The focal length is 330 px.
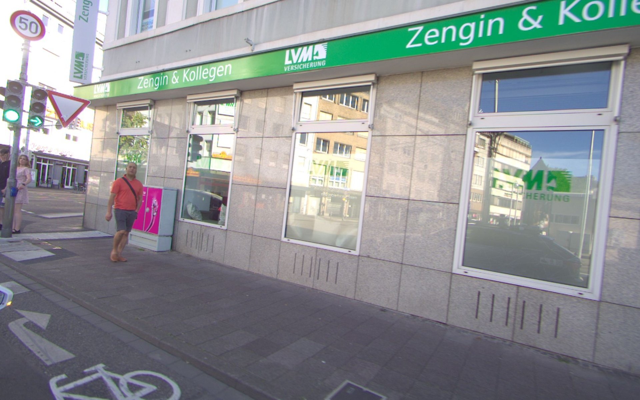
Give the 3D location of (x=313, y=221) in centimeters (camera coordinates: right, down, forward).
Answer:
(-13, 20, 552)

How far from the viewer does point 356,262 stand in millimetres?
4900

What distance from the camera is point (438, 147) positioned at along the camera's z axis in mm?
4392

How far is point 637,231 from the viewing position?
3.34 metres

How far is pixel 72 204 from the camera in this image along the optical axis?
1664cm

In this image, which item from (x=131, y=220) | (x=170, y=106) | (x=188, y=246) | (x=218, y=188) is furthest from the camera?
(x=218, y=188)

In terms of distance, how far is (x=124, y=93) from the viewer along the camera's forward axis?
7627 mm

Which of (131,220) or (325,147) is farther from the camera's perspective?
(325,147)

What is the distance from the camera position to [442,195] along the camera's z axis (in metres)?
4.34

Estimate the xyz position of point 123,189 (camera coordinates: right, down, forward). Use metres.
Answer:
(-3.50, -0.33, 5.82)

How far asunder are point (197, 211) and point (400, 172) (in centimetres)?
449

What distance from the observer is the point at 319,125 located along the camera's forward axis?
17.6ft

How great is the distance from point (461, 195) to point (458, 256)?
75 centimetres

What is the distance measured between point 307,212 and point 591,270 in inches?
156

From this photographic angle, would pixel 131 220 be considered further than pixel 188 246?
No

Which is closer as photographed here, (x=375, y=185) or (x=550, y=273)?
(x=550, y=273)

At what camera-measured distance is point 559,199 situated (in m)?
3.73

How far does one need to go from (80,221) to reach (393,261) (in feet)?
34.8

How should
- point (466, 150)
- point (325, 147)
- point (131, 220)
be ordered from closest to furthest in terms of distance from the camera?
point (466, 150) → point (131, 220) → point (325, 147)

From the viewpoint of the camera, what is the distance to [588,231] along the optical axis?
11.7 ft

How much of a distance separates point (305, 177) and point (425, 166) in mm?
2244

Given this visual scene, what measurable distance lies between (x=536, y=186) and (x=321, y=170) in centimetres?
293

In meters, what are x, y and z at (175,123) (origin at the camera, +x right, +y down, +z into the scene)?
(-3.25, -1.83, 7.32)
